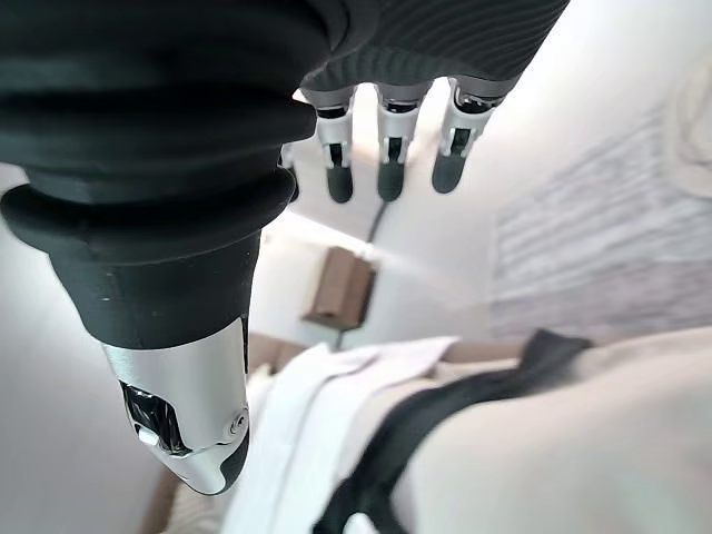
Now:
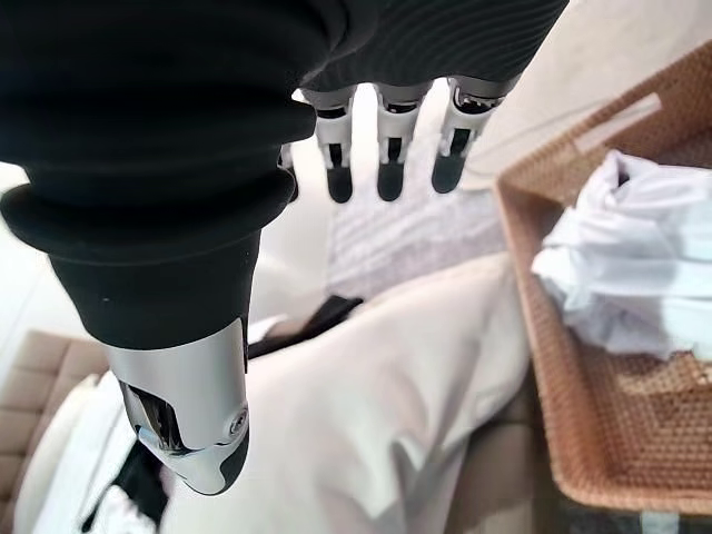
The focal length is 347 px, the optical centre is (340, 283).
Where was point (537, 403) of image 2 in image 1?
out of view
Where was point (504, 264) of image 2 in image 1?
out of view
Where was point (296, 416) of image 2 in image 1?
[558, 489]
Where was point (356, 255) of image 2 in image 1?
[536, 270]
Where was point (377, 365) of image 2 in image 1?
[665, 446]
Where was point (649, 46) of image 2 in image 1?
out of view
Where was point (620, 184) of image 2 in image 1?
out of view
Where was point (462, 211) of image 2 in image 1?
[705, 224]
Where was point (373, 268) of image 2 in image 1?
[563, 287]
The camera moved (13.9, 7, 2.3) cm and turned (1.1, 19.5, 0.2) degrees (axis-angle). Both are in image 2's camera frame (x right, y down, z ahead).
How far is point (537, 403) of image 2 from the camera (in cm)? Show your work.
Same point in image 1: out of view, so can't triangulate
Estimated depth ~ 36.3 cm
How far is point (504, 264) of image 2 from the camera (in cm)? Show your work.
Same point in image 1: out of view, so can't triangulate
Estimated depth ~ 42.6 cm
